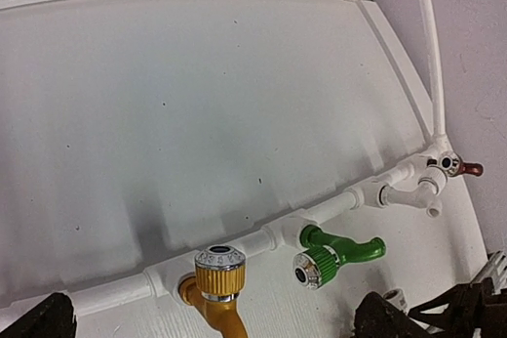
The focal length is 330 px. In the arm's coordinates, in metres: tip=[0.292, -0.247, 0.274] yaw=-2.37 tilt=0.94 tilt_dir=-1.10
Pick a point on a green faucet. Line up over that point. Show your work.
Green faucet: at (329, 253)
Going straight down, the gripper lands at: (125, 295)
Gap right in the picture ≈ 0.166 m
Gap up in the picture ≈ 0.038 m
Picture right, in the arm's axes = (cos(yaw), sin(yaw)) = (cos(-2.37), sin(-2.37)) = (-0.717, -0.697)
Picture up, in the arm's axes = (-sin(yaw), cos(yaw)) = (0.697, -0.717)
Move = gap right × picture right + gap up × picture up = 0.166 × (-0.717, -0.697) + 0.038 × (0.697, -0.717) = (-0.093, -0.143) m
Target = tip + move = (0.292, -0.247) + (-0.093, -0.143) = (0.199, -0.390) m
Length of the move = √((-0.093)² + (-0.143)²) = 0.171 m
Lined up before the move (within 0.02 m)? 0.171 ≥ 0.02, so no
